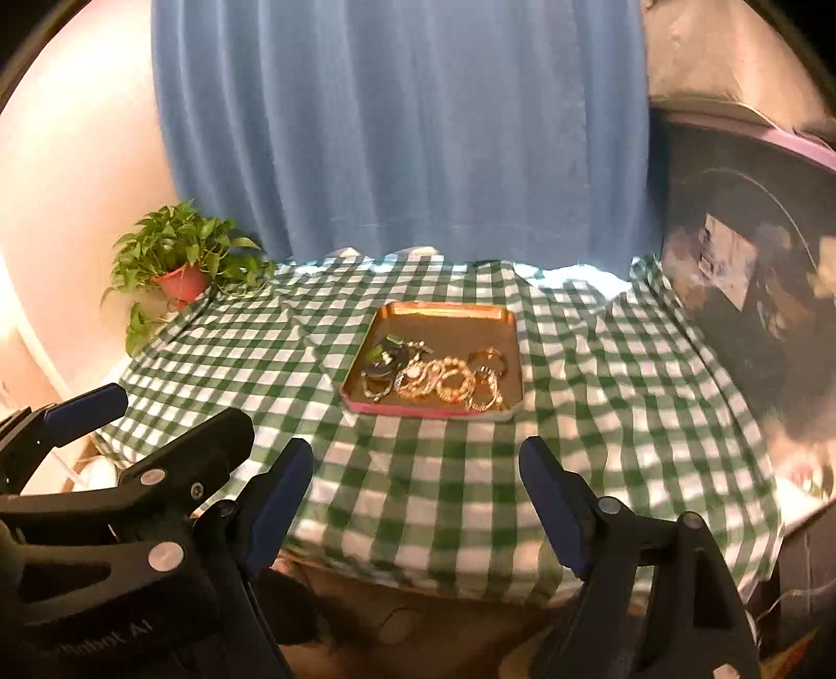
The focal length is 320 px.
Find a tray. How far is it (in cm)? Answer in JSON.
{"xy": [451, 328], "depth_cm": 56.0}
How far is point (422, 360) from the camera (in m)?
0.50
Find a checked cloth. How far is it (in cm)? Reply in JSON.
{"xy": [425, 505], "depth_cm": 31.9}
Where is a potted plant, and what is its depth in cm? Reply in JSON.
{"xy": [181, 250], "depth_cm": 60.8}
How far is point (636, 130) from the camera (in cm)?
38.8
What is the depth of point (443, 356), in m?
0.50
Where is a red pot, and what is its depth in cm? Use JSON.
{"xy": [187, 281], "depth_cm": 64.1}
